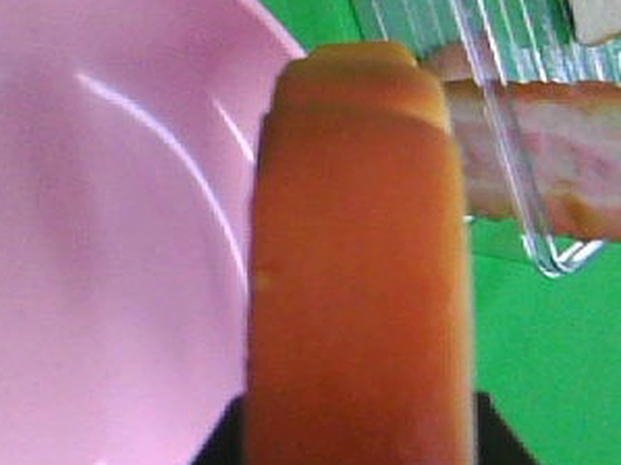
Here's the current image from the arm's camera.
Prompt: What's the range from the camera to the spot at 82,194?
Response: 9.1 in

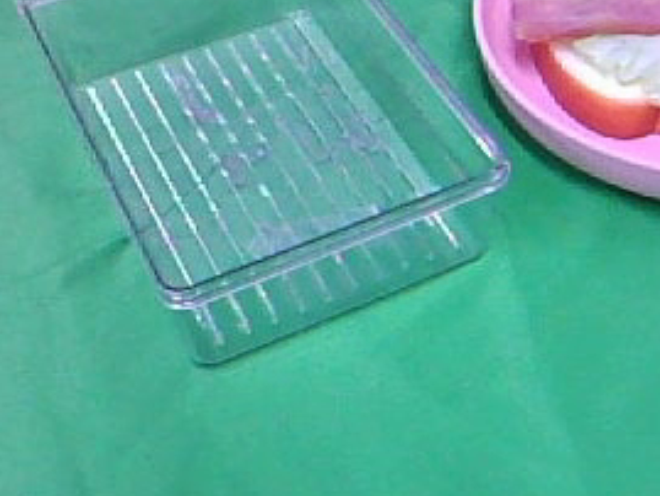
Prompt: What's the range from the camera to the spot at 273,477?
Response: 16.2 in

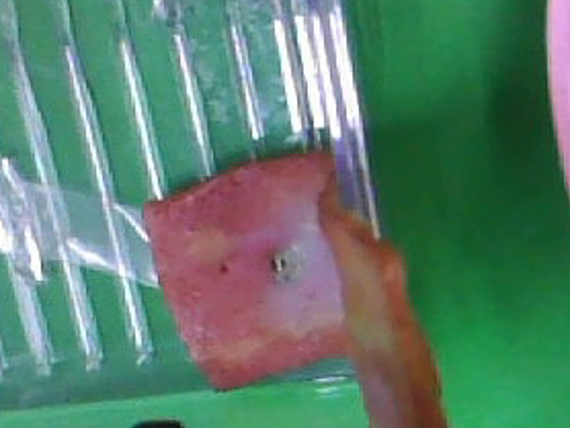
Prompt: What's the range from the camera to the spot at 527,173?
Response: 7.4 in

